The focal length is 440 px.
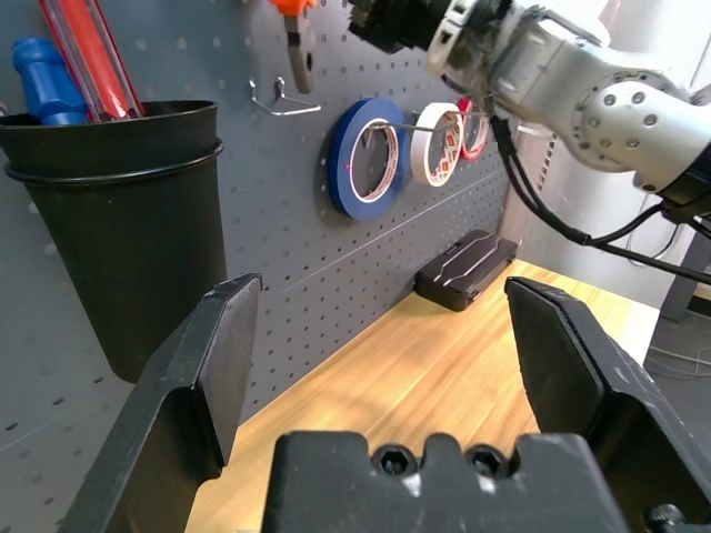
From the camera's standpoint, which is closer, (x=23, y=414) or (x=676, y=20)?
(x=23, y=414)

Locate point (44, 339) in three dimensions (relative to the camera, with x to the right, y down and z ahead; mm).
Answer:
(-175, 42, 248)

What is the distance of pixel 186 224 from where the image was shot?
0.18 meters

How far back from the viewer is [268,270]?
0.38m

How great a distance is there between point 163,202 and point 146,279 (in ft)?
0.11

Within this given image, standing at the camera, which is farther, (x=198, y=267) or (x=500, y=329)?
(x=500, y=329)

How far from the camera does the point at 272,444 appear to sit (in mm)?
401

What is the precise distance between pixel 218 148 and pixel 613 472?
0.17 m

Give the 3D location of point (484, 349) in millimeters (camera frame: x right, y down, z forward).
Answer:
(161, 101, 525)

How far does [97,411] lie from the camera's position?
290 mm

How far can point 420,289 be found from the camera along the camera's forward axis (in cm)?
61.6

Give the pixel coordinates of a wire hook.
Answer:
[278, 101]

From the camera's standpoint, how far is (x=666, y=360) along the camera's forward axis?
4.549 feet

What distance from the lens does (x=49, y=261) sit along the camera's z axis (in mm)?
237

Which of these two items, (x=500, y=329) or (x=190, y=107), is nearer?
(x=190, y=107)

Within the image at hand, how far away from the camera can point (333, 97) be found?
0.37 metres

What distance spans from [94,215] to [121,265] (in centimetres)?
2.2

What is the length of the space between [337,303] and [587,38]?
13.09 inches
